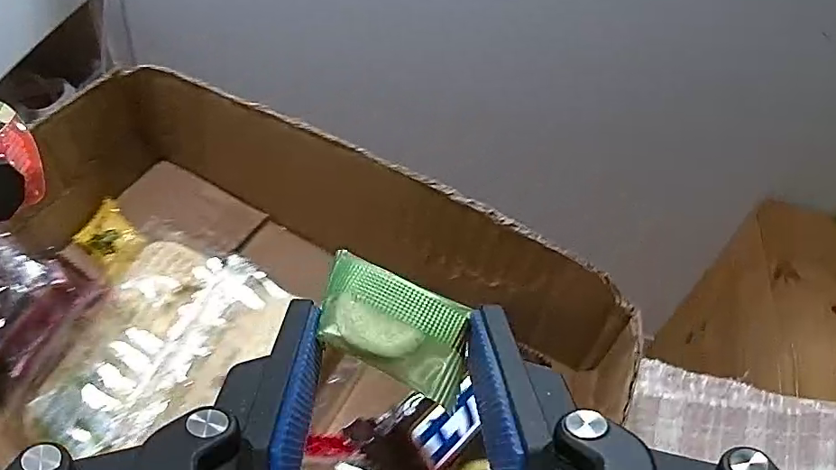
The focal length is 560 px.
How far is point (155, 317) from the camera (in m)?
0.18
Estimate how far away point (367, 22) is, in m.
0.63
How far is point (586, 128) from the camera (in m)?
0.64
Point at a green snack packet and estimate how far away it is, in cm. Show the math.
Pixel: (378, 317)
Edge pixels: (377, 367), (415, 285)
Apparent size = sqrt((415 - 377)**2 + (367 - 285)**2) = 90 px
Actual size ~ 2.0 cm
Depth = focal length * actual size / apparent size = 560 * 2.0 / 90 = 12.4 cm
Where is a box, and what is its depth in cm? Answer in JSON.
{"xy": [278, 191], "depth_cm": 25.1}
